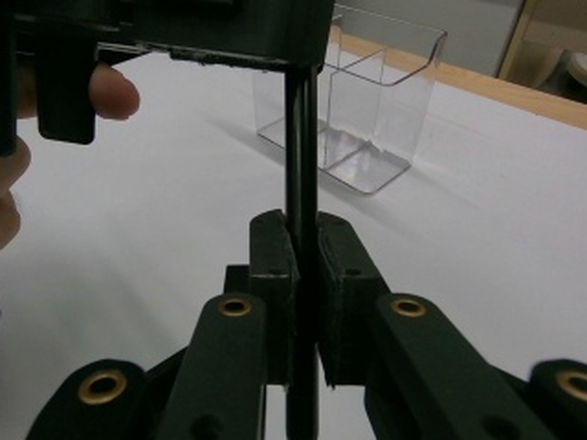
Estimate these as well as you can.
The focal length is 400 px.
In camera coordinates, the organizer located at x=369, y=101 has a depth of 24.6 cm.
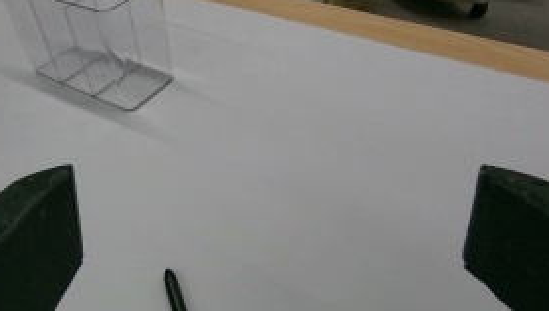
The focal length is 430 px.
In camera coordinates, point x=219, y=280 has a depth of 23.0 cm.
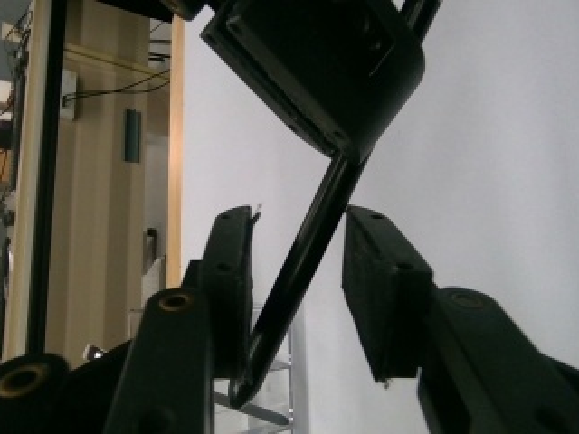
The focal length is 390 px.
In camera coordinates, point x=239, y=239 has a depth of 8.9 cm.
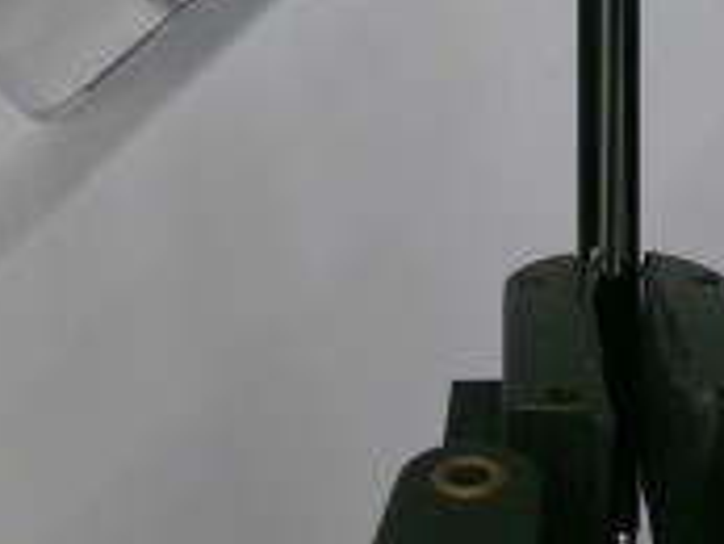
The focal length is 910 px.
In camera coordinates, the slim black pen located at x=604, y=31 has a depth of 8.6 cm.
